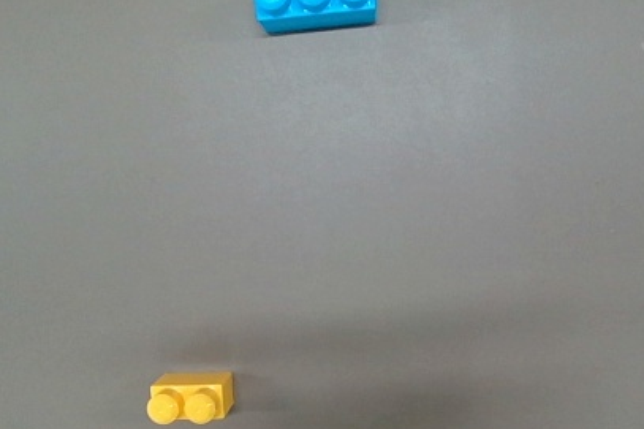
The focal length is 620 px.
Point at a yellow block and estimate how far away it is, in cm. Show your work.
Location: (200, 398)
Opposite edges: (149, 400), (232, 397)
Apparent size = sqrt((232 - 149)^2 + (400 - 397)^2) = 83 px
Real size ≈ 6.9 cm
Depth = focal length * real size / apparent size = 620 * 6.9 / 83 = 51.5 cm
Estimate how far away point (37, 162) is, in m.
0.53
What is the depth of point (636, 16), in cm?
51.5
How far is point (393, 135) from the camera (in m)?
0.53
